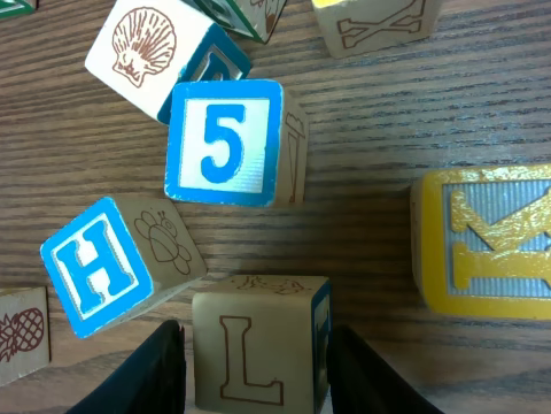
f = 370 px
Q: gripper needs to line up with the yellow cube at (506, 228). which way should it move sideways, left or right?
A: right
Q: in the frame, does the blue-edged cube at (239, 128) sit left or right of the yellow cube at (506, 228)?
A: left
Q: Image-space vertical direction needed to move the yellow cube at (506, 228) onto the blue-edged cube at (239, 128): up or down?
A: up
